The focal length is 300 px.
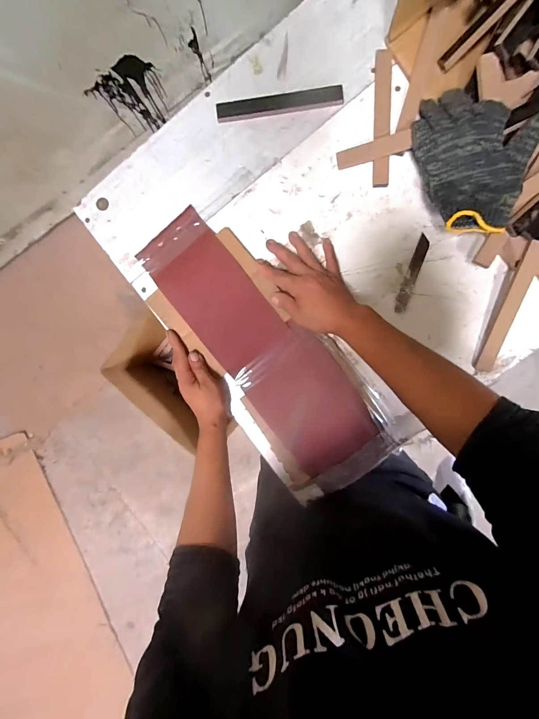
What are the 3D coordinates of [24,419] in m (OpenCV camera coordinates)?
(-1.185, 0.291, 1.452)

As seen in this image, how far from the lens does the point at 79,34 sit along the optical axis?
0.82 m

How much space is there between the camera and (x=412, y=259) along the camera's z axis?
0.42 metres

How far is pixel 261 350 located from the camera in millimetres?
448

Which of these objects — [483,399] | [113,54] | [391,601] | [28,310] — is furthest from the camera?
[28,310]

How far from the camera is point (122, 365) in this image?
3.427 feet

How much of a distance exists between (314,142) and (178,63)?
93.6cm

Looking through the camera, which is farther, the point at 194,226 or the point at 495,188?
the point at 194,226

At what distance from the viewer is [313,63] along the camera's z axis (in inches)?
16.40

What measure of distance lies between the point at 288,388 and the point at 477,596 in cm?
29.6

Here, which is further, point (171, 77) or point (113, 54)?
point (171, 77)

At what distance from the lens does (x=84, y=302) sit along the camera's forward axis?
4.679ft

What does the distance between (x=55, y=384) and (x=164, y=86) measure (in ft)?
4.49

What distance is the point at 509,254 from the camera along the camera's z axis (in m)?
0.40

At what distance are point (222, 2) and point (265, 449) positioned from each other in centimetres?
145.1

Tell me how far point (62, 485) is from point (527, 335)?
5.524 ft

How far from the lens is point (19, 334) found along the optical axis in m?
1.44

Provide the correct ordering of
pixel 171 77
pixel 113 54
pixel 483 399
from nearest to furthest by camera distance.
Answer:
pixel 483 399, pixel 113 54, pixel 171 77

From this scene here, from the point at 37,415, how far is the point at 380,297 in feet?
5.61

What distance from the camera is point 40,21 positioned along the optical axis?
768 mm

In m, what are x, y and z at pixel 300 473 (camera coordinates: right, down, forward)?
(0.047, 0.173, 0.456)

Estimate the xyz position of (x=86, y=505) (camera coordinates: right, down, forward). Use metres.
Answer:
(-0.824, 0.656, 1.353)
